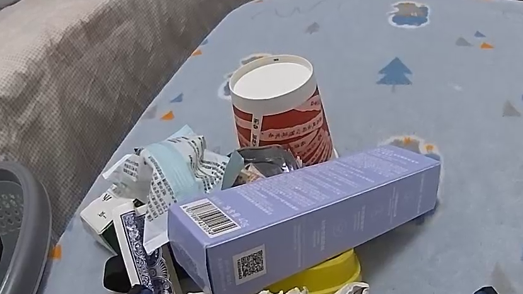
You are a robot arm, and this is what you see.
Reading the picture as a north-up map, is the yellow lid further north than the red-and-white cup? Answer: no
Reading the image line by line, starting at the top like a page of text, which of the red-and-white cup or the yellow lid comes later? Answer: the yellow lid
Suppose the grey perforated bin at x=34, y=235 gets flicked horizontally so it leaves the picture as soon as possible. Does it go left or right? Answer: left
